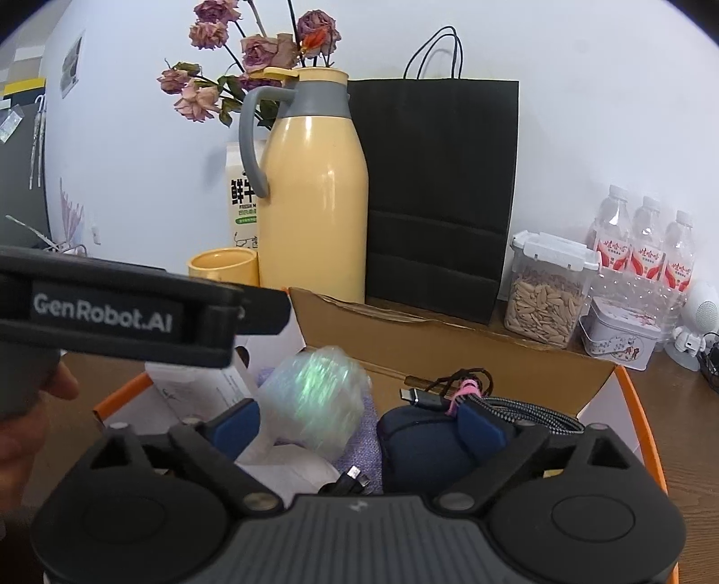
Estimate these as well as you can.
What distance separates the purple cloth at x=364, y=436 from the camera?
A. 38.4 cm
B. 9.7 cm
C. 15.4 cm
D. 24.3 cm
D. 24.3 cm

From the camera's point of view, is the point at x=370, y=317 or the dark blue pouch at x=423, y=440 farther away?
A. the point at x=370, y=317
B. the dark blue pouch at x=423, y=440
A. the point at x=370, y=317

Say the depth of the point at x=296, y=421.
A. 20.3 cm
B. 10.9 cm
A. 20.3 cm

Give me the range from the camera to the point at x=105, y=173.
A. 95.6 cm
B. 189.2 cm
A. 95.6 cm

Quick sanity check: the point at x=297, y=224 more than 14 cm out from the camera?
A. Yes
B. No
A. Yes

